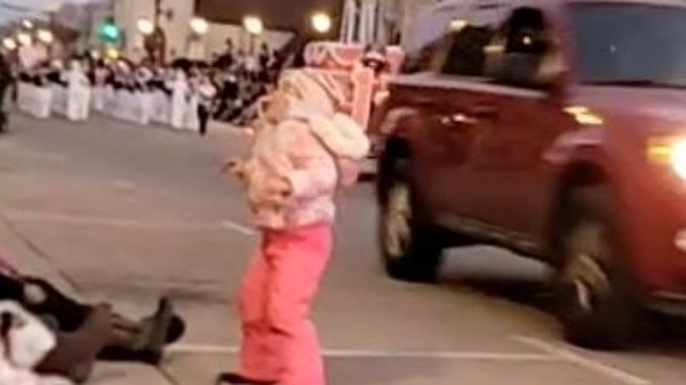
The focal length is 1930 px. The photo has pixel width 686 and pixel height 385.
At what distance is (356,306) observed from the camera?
11018 millimetres

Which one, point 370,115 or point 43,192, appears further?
point 43,192

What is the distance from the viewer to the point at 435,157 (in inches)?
483

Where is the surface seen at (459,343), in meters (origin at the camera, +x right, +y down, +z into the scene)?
(0.59, 0.76, 9.66)

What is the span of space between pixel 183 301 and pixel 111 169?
15554mm

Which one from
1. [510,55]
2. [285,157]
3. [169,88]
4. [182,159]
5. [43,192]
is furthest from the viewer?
[169,88]

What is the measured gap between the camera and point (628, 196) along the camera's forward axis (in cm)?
941

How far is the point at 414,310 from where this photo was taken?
1102 centimetres

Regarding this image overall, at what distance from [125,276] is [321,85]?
455 cm

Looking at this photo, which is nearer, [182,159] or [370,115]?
[370,115]

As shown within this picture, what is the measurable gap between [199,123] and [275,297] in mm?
48090

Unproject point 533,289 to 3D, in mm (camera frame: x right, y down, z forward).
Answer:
(1267, 643, 12777)

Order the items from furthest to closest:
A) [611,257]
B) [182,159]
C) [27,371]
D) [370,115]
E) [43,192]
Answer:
1. [182,159]
2. [43,192]
3. [370,115]
4. [611,257]
5. [27,371]

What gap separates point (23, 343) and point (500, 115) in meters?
7.08

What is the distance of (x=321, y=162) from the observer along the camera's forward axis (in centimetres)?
741

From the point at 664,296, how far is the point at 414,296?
278cm

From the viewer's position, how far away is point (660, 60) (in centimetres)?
1072

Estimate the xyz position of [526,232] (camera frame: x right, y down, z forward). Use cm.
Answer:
(102, 23, 1071)

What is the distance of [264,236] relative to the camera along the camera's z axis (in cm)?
764

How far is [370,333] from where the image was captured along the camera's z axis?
986cm

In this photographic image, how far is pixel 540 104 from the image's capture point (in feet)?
34.9

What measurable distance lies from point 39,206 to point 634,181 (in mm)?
8907

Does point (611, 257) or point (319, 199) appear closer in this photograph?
point (319, 199)
